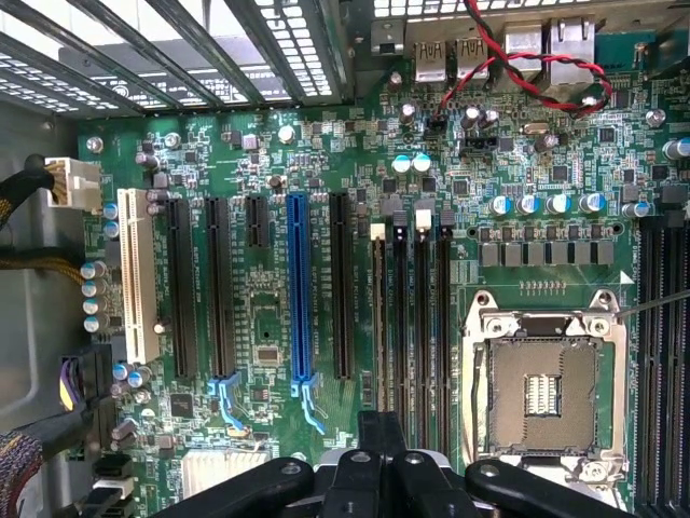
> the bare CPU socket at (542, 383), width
4.8 cm
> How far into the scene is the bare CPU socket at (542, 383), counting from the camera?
20.4 cm
